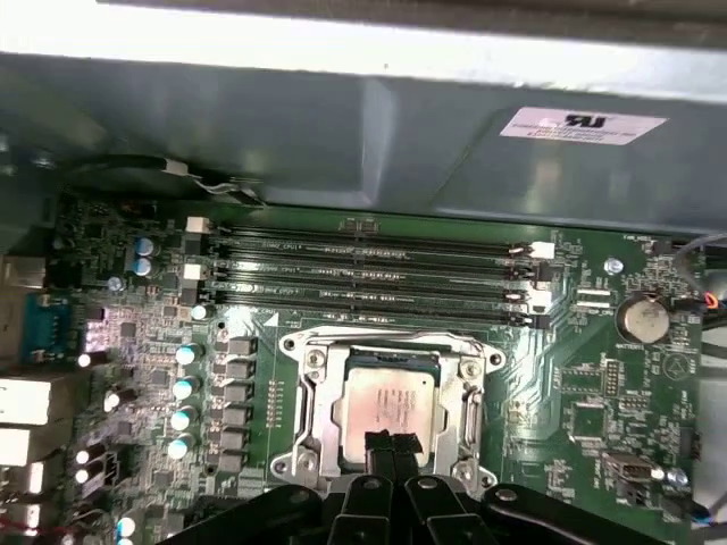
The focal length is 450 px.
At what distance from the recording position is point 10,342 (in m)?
0.187

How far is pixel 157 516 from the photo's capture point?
20.3 cm

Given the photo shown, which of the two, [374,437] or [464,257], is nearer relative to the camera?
[374,437]

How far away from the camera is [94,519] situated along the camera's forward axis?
0.190 m

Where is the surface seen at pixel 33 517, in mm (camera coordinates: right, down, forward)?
(-140, 101, 188)

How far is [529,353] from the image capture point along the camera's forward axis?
20.6cm

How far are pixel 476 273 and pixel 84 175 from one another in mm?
168

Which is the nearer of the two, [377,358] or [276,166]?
[276,166]

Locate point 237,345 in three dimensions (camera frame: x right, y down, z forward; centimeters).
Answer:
(-5.6, 3.0, 19.9)

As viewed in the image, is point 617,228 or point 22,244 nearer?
point 22,244

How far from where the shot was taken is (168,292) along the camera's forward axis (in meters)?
0.206

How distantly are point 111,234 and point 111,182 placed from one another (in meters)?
0.034

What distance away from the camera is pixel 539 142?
0.109 m

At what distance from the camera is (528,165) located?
0.128m

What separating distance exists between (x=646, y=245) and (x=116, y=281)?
0.246 metres

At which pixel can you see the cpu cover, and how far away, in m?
[320, 412], 0.198 m

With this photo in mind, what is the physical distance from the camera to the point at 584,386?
206 mm
